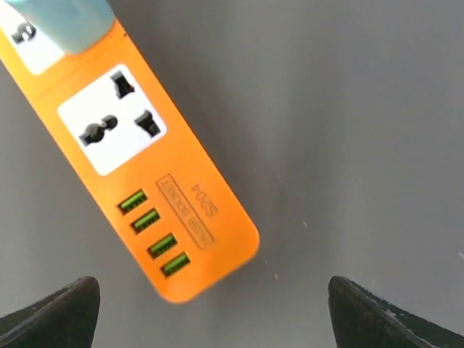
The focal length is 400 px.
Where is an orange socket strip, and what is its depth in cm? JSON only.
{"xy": [120, 132], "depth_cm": 15.9}
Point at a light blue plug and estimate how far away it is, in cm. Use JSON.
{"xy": [76, 16], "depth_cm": 13.9}
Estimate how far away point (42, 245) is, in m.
0.196
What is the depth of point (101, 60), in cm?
15.8
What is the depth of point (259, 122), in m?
0.187
